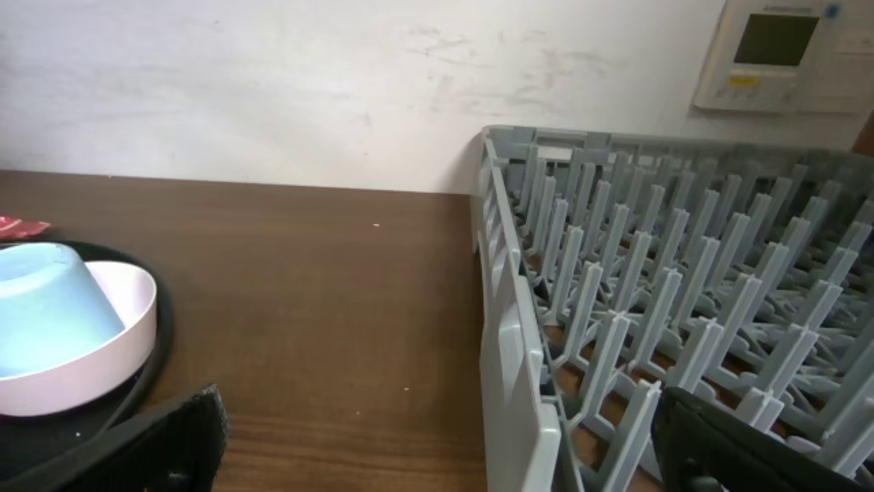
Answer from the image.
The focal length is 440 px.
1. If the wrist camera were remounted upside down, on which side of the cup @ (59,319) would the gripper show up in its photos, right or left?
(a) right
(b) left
(b)
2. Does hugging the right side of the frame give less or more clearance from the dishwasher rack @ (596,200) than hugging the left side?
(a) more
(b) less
(b)
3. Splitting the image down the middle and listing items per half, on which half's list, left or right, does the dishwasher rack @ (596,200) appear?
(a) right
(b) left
(a)
